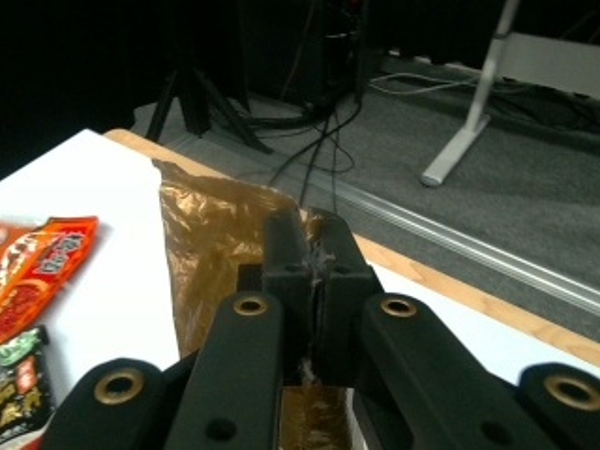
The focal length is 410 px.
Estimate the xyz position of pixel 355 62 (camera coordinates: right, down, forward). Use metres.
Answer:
(0.225, -0.673, 1.717)

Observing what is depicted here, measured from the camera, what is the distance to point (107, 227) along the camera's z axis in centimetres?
49.7

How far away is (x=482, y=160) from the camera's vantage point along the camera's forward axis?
61.98 inches

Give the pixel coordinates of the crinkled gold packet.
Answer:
(214, 225)

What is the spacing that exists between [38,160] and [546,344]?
69.1cm

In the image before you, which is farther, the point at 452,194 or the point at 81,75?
the point at 452,194

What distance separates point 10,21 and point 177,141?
0.769m

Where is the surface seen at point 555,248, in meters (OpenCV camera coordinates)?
(0.757, 0.070, 1.290)

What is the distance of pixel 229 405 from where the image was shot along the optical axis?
51 mm

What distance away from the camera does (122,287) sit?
43.4 centimetres

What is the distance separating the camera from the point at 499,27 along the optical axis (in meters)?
1.368

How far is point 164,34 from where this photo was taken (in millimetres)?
1448

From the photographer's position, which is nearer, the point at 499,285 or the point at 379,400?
the point at 379,400

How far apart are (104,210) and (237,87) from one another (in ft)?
3.752

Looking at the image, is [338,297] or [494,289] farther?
[494,289]

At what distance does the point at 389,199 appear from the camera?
1.448 metres

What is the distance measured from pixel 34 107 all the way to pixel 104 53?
32.1 cm

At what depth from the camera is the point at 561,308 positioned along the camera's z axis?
1.150 meters
